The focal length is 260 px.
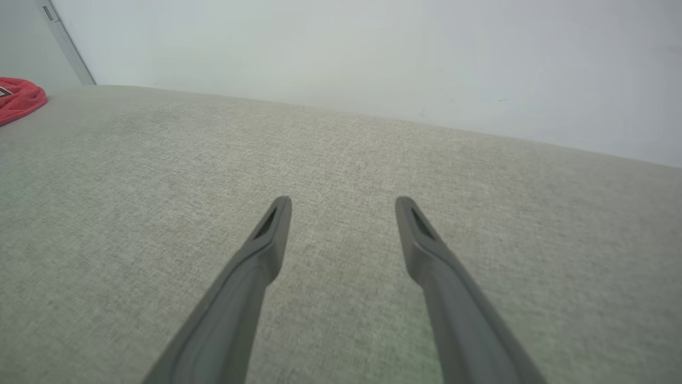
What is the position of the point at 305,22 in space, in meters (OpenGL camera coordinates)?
(-0.056, 0.272, -0.419)

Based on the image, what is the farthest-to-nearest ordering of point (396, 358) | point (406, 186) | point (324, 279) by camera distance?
point (406, 186) > point (324, 279) > point (396, 358)

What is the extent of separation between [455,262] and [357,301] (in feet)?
0.17

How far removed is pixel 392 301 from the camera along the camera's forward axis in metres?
0.11

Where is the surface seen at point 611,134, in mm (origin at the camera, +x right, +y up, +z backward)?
(388, 78, -351)

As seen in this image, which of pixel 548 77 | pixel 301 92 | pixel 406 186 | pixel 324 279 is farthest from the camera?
pixel 301 92

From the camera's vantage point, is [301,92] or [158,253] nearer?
[158,253]

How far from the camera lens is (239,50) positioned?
493 mm

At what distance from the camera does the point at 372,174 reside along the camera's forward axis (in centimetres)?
18.2

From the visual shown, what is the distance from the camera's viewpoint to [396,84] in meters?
0.42

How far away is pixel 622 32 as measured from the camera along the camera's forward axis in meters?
0.29

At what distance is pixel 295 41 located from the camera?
44.5 cm

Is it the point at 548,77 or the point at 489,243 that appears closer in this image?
the point at 489,243

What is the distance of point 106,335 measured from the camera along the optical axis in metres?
0.10

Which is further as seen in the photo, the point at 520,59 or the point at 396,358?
the point at 520,59

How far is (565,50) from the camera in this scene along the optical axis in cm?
32.0

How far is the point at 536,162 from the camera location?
7.95 inches

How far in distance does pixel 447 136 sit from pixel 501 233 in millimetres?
129

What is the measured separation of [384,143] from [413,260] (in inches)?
6.01

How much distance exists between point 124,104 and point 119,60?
416 mm

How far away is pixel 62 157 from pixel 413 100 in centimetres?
43.7

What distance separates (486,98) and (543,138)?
109mm

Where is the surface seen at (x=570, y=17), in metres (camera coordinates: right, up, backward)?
(0.283, 0.209, -0.299)
